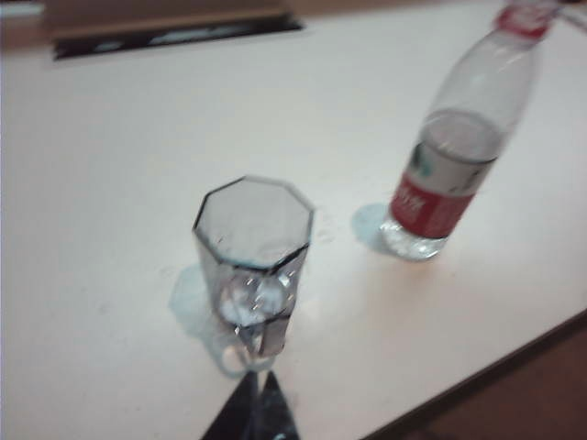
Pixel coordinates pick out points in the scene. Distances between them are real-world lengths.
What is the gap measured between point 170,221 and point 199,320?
0.366ft

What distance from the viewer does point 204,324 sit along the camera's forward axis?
1.114ft

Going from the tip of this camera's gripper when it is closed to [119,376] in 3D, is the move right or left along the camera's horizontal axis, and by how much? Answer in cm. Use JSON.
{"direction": "left", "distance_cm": 12.3}

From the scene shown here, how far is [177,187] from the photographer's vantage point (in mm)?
435

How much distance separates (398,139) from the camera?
0.530 metres

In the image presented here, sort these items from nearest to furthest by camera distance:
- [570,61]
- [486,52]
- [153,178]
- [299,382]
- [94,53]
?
1. [486,52]
2. [299,382]
3. [153,178]
4. [94,53]
5. [570,61]

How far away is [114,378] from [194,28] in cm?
55.0

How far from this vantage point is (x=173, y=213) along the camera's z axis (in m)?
0.412

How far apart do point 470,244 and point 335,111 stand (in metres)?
0.249

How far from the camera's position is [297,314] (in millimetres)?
354

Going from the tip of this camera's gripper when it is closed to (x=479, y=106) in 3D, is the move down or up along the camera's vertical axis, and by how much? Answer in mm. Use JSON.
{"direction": "up", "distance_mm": 116}

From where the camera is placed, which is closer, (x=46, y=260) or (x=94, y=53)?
(x=46, y=260)

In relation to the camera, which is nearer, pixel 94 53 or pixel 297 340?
pixel 297 340

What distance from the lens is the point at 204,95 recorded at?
54.6 cm

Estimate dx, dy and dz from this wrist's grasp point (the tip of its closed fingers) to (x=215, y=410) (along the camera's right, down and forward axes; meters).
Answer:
(-0.052, 0.097, 0.203)

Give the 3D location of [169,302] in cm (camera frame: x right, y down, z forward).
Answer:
(-11.0, 6.8, 34.9)

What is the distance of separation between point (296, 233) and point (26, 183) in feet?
0.963

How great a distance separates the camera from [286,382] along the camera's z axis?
31.6cm

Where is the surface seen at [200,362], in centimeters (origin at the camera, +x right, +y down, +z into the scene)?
(-7.7, 10.8, 31.9)

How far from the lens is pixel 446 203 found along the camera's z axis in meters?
0.342

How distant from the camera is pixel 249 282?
25.9cm

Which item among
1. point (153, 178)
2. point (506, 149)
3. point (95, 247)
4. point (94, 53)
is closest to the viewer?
point (95, 247)

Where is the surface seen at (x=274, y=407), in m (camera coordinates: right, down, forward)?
(-0.005, 0.037, 0.083)

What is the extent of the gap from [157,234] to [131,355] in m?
0.117

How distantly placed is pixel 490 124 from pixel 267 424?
27.3 centimetres

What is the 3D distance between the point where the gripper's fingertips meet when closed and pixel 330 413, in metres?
0.235
